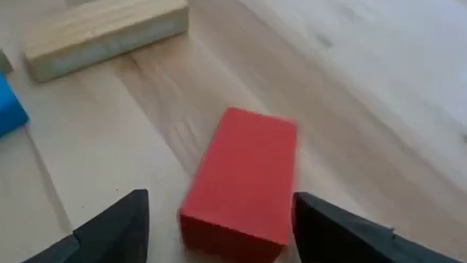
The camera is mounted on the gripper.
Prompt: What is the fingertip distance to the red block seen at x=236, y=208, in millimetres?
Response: Looks like 13 millimetres.

